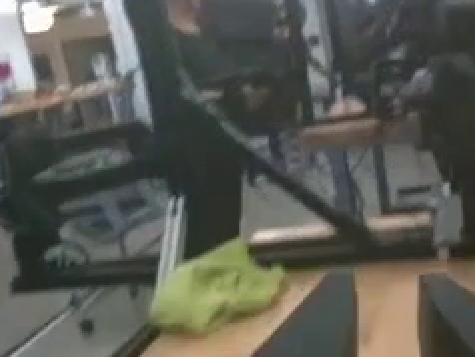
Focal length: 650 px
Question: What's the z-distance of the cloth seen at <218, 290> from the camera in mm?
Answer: 699 mm

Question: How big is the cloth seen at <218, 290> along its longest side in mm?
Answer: 133 mm

